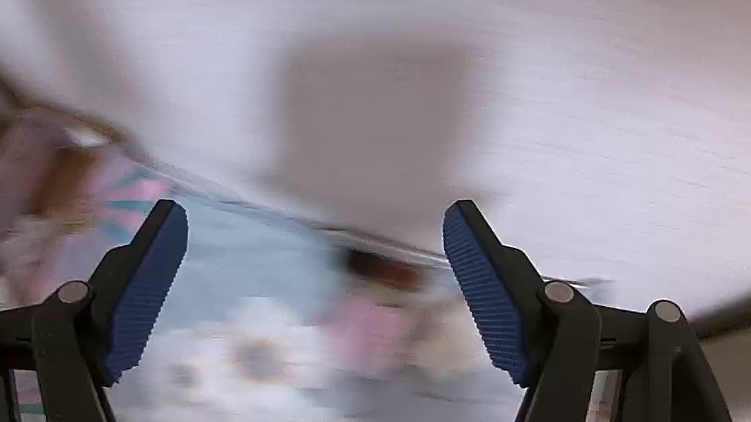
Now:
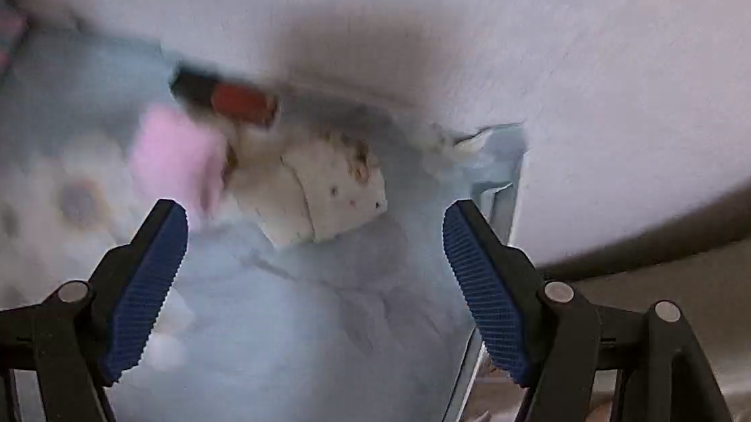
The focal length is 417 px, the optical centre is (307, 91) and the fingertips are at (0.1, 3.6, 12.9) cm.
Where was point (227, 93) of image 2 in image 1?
[389, 270]
